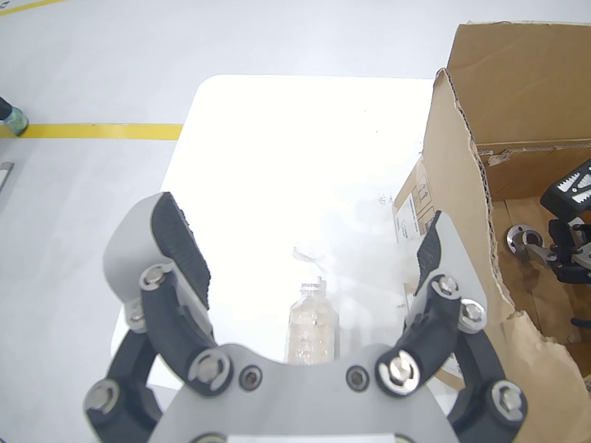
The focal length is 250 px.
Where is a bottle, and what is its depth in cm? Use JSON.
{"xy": [309, 326], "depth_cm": 32.7}
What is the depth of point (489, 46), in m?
0.206
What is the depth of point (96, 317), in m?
0.956
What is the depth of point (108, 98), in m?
1.391
